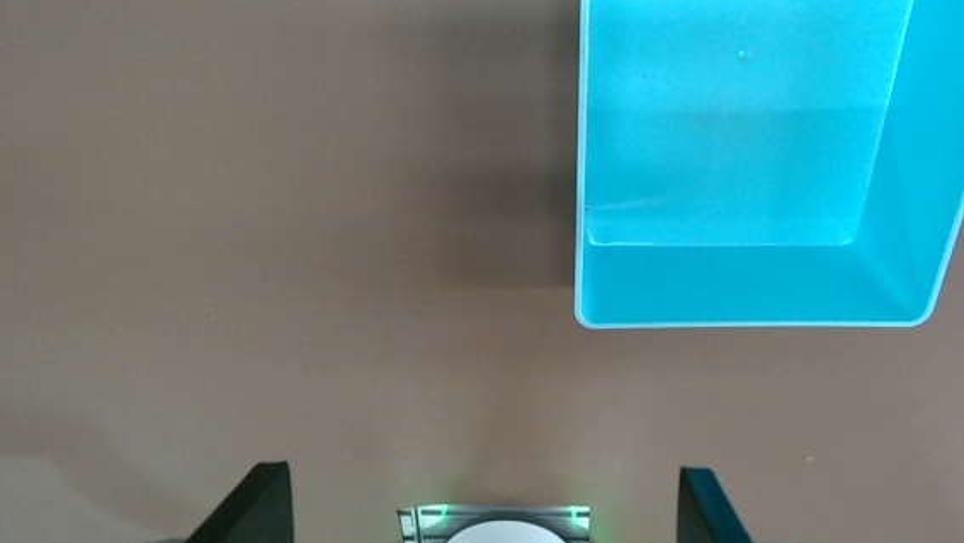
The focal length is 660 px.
Break down the path from the hand to the blue box at (808, 2) into its three gripper-frame parts. Answer in a sentence.
The move is 20.1 centimetres to the right, 19.0 centimetres up and 30.4 centimetres forward.
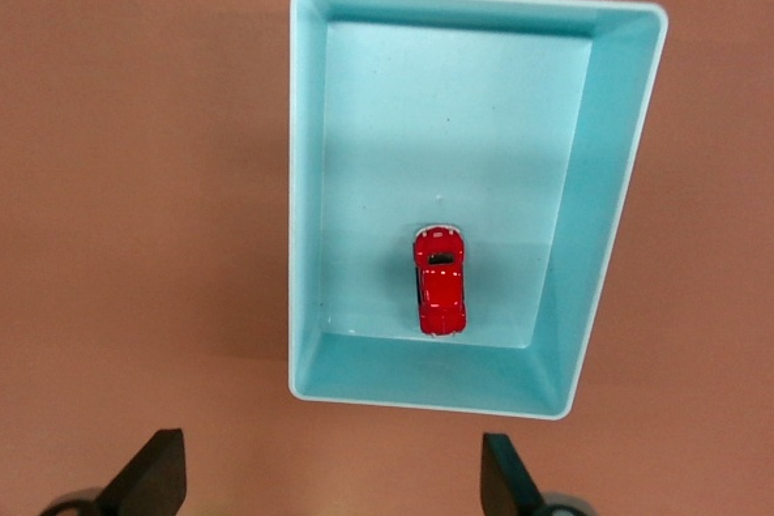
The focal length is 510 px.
Break down the path from the hand to the blue box at (486, 115) into its three gripper-frame parts. Answer in a sentence.
The move is 11.4 centimetres to the right, 15.4 centimetres up and 29.4 centimetres forward.
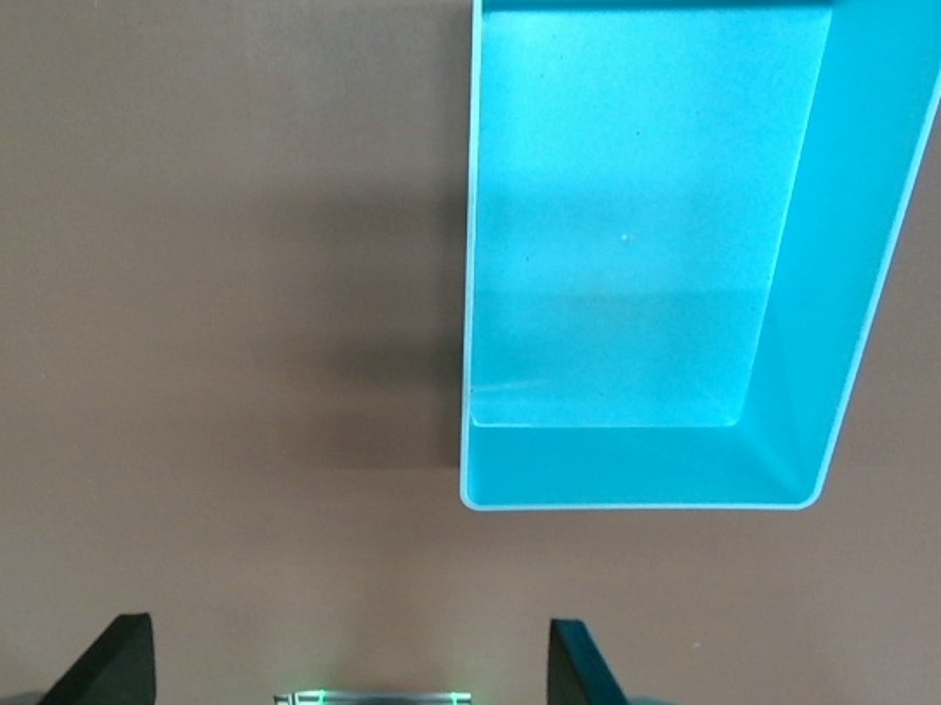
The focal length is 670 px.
Break down the path from the hand to the blue box at (700, 141) into its three gripper-frame parts. Answer in a sentence.
The move is 21.5 centimetres to the right, 19.4 centimetres up and 30.8 centimetres forward.
